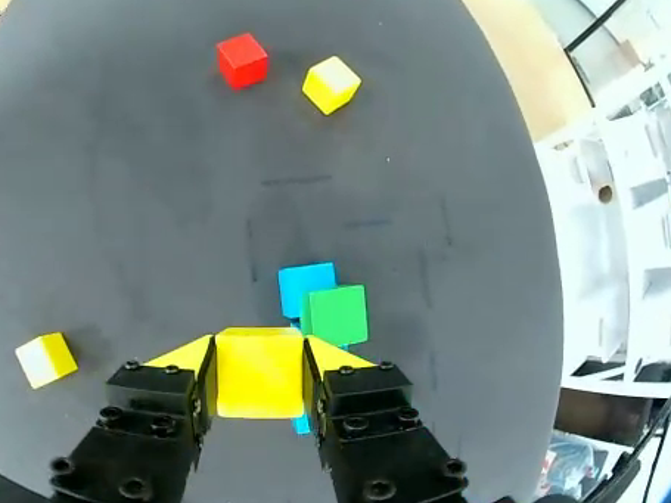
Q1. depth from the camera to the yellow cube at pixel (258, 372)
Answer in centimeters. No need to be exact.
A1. 9 centimeters.

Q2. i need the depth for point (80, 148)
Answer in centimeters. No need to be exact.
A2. I'd estimate 17 centimeters.

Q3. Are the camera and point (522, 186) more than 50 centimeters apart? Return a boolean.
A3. False

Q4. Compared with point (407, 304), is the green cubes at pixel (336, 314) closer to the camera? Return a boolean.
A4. True

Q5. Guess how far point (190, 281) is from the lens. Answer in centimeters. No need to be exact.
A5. I'd estimate 19 centimeters.

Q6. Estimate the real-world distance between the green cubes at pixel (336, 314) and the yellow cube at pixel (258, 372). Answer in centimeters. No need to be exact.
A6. The distance is about 7 centimeters.

